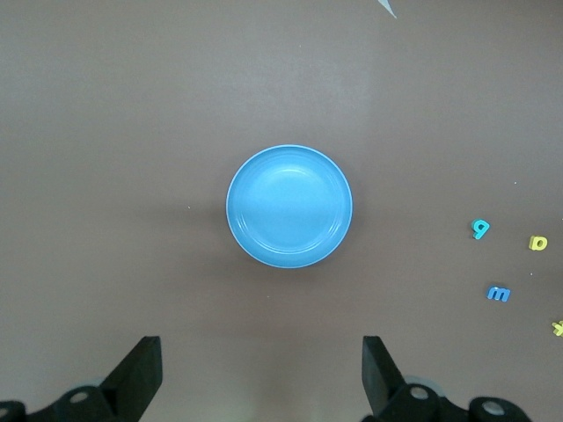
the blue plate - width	199 mm.
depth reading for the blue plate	554 mm.
